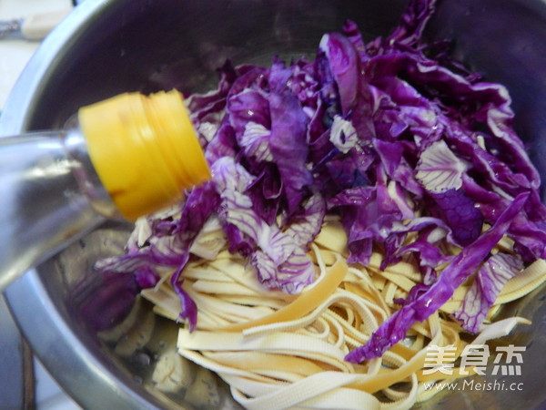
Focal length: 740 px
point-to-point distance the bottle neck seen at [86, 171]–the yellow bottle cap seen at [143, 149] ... 1 inch
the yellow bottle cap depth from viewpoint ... 7 inches
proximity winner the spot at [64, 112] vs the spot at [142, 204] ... the spot at [142, 204]
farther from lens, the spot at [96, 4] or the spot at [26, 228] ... the spot at [96, 4]
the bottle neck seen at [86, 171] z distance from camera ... 8 inches
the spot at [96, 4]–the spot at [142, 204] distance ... 4 inches
